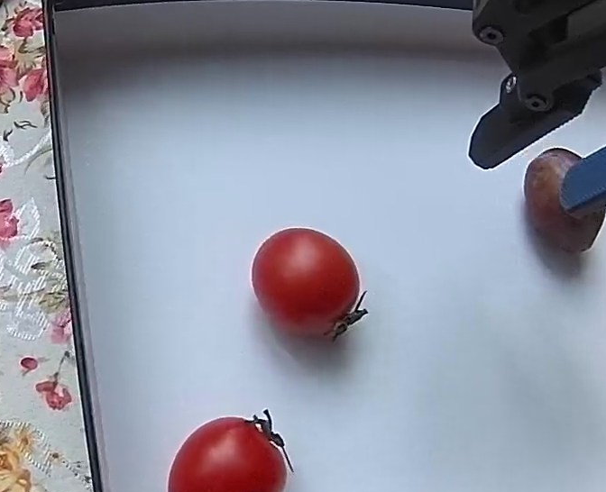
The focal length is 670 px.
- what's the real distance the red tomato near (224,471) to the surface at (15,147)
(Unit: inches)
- That's roughly 6 inches.
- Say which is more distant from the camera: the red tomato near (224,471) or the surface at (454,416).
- the surface at (454,416)
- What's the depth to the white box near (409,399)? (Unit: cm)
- Close to 24 centimetres.
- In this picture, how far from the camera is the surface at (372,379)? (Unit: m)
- 0.24 metres.
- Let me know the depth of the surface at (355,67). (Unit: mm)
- Approximately 284 millimetres.
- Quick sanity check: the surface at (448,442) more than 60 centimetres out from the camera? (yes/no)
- no
